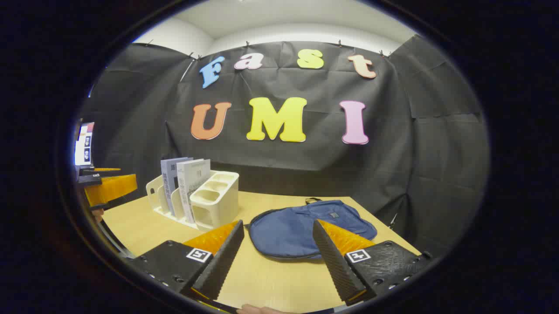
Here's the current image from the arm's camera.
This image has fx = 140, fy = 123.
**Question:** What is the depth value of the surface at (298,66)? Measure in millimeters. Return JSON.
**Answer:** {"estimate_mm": 757}

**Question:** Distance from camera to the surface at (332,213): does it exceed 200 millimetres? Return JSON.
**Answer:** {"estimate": true}

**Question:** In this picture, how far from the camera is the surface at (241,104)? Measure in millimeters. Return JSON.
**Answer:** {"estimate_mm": 839}

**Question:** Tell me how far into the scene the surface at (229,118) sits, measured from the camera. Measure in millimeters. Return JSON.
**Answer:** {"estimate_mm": 855}

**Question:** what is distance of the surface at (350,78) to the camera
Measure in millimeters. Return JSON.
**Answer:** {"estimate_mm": 698}

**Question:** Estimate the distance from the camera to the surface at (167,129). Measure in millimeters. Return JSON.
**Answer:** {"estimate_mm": 917}

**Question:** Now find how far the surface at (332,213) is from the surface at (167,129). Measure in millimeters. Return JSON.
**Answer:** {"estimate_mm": 1362}

